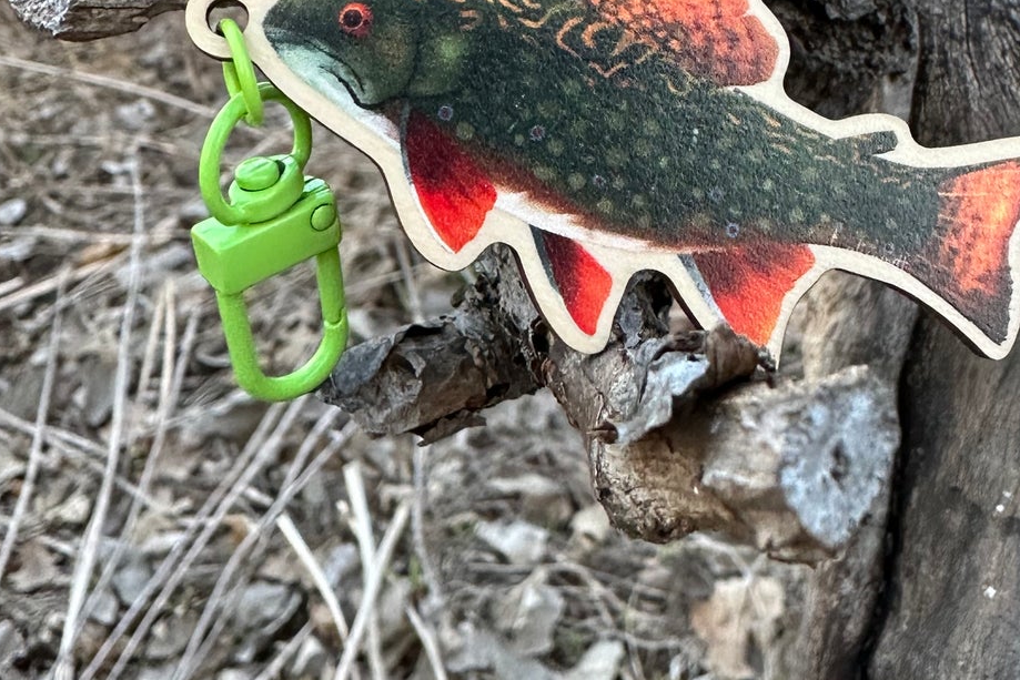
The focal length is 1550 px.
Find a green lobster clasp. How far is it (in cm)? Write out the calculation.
Position in the image: (266, 230)
Endpoints: (236, 24), (292, 397)
Span in pixels = sqrt((292 - 236)**2 + (397 - 24)**2) = 377 px
Real span ~ 3.2 cm
Distance from the camera = focal length * real span / span in pixels = 1550 * 3.2 / 377 = 13.2 cm
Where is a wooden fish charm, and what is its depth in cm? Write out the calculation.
Position in the image: (630, 139)
Endpoints: (194, 3), (1016, 260)
Span in pixels = sqrt((1016 - 194)**2 + (260 - 3)**2) = 861 px
Real span ~ 7.2 cm
Distance from the camera = focal length * real span / span in pixels = 1550 * 7.2 / 861 = 13.0 cm
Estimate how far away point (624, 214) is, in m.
0.130
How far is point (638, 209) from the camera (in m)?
0.130
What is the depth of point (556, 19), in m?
0.130
